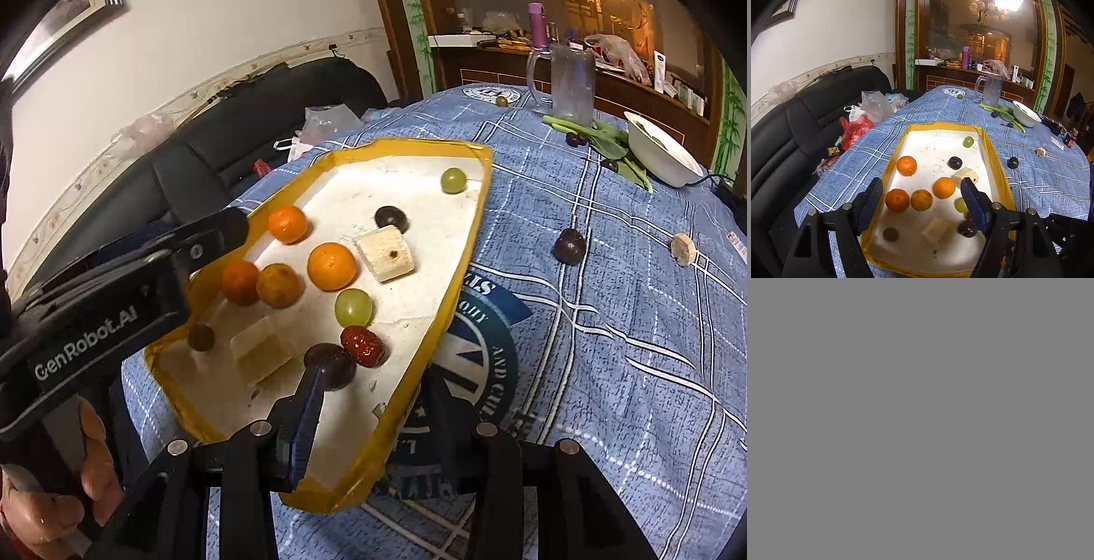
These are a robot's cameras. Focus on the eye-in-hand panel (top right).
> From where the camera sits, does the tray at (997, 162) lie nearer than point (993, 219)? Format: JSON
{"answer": false}
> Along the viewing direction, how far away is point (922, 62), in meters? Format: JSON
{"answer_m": 1.087}
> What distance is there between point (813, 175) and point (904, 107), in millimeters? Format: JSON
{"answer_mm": 669}
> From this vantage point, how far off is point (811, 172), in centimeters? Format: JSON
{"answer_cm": 56.6}
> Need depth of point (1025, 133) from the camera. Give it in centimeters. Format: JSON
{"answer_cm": 35.4}
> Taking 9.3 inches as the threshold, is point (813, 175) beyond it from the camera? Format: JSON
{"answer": true}
